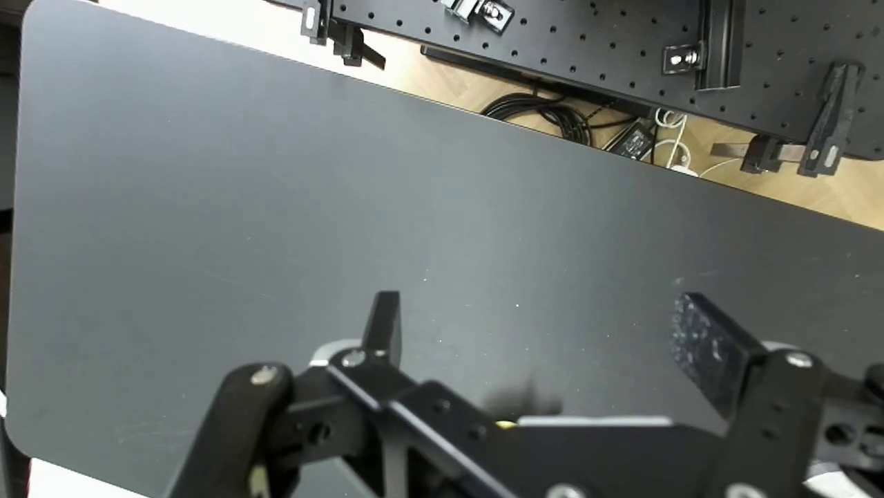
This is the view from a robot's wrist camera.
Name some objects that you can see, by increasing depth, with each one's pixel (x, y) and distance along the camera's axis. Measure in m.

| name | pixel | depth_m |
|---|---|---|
| black clamp | [827, 142] | 0.503 |
| black perforated metal board | [614, 48] | 0.532 |
| black clamp | [318, 24] | 0.534 |
| black clamp | [762, 154] | 0.565 |

